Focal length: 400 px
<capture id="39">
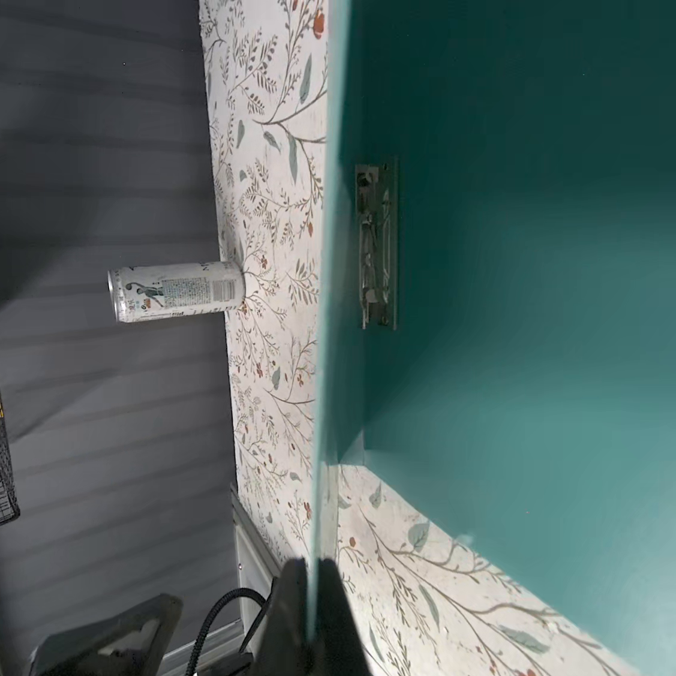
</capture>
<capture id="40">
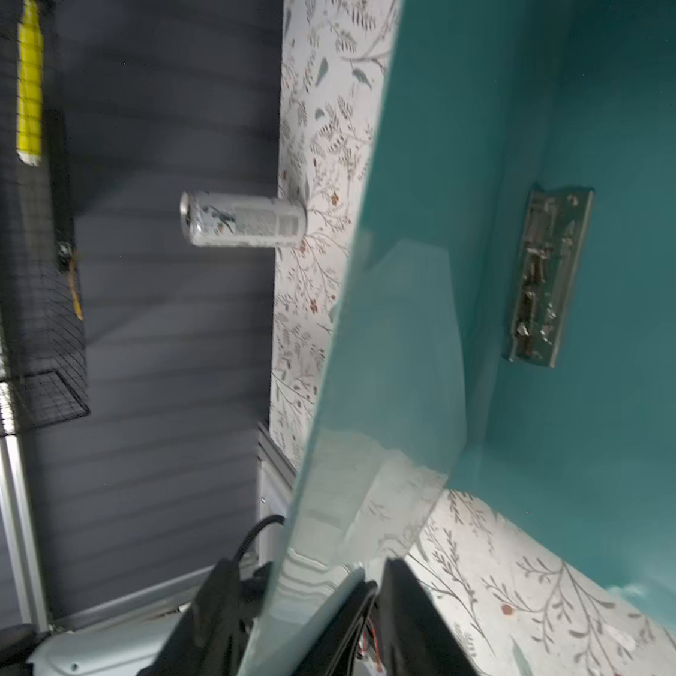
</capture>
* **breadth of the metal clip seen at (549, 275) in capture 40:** 3 cm
